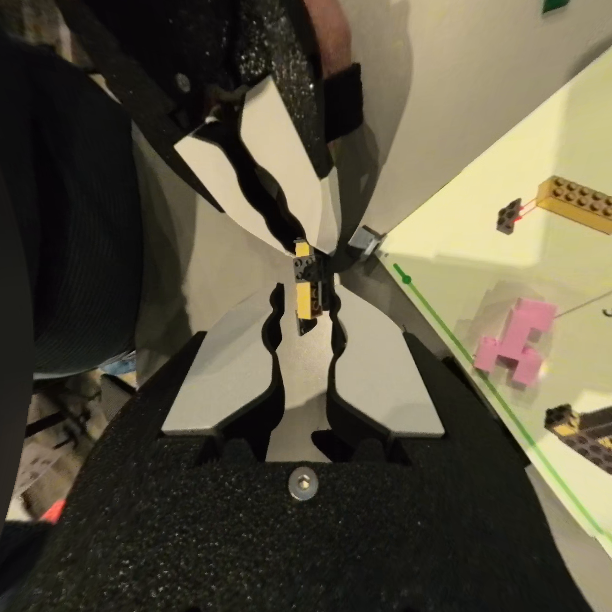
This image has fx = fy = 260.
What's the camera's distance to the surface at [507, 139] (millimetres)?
roughly 121 mm

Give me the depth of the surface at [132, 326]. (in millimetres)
roughly 284 mm

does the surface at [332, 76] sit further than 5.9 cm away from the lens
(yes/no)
yes

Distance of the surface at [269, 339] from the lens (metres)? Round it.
roughly 0.10 m

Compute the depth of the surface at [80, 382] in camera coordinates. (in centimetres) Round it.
roughly 181 cm

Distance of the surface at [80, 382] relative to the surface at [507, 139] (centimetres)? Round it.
roughly 247 cm

